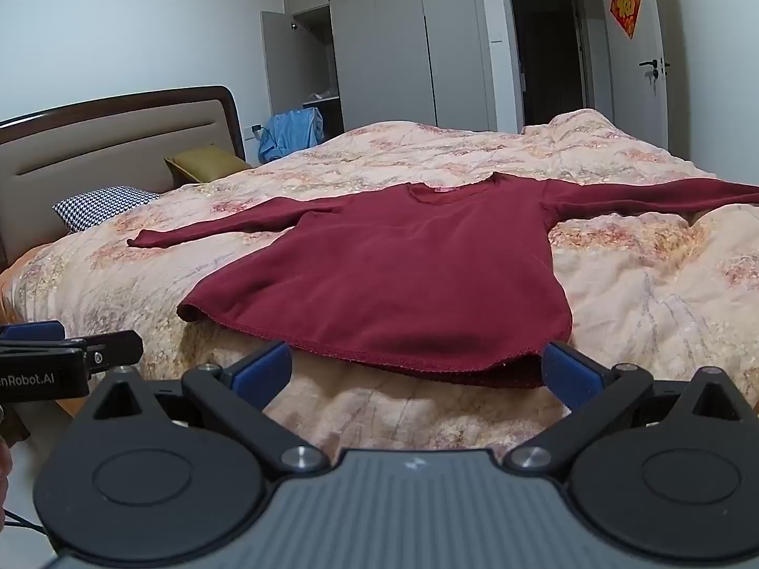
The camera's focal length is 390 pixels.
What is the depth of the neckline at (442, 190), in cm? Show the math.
True span ≈ 16.3 cm
Endpoints: (409, 195), (497, 184)
Apparent span = √((497 - 409)² + (195 - 184)²) = 89 px
Distance = focal length · true span / apparent span = 390 · 16.3 / 89 = 71.4 cm
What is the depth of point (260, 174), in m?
1.320
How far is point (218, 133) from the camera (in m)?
2.116
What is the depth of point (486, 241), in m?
0.427
